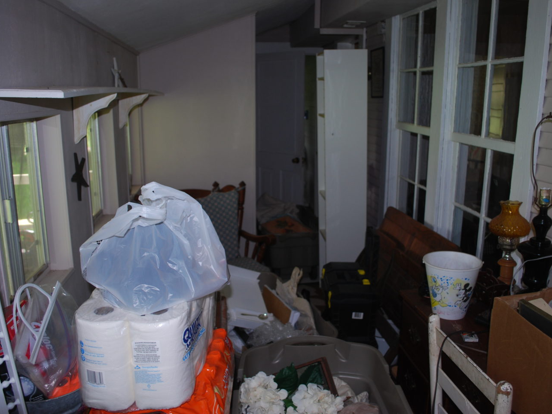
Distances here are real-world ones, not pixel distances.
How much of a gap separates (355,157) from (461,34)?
3.82ft

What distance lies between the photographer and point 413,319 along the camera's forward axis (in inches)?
73.7

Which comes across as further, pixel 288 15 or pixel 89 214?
pixel 288 15

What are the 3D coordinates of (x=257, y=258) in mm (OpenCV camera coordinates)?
(-138, 396, 3557)

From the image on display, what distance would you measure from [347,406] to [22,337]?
41.1 inches

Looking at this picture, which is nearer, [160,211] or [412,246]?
[160,211]

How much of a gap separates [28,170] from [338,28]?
2749 mm

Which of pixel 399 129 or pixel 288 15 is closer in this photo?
pixel 399 129

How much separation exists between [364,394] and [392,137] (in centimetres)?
197

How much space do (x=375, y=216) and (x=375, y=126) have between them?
0.73 metres

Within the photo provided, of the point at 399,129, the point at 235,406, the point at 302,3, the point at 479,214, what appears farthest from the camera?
the point at 302,3

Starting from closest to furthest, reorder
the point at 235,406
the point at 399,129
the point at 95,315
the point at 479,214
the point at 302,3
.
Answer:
the point at 95,315 < the point at 235,406 < the point at 479,214 < the point at 399,129 < the point at 302,3

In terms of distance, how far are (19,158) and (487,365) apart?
167 centimetres

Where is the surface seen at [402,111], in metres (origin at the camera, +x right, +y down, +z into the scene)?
(0.86, -0.65, 3.12)

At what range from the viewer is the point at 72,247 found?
1.88 metres

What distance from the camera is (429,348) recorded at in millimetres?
1419

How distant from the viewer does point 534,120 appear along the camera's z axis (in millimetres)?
1688

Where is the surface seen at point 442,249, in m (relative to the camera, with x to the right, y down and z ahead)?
(0.79, 0.20, 2.18)

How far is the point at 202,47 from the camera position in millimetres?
3950

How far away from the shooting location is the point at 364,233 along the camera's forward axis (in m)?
3.42

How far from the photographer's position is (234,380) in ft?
5.89

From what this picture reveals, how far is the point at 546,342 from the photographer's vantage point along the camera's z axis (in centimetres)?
103

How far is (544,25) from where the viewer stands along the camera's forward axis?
1.60 m
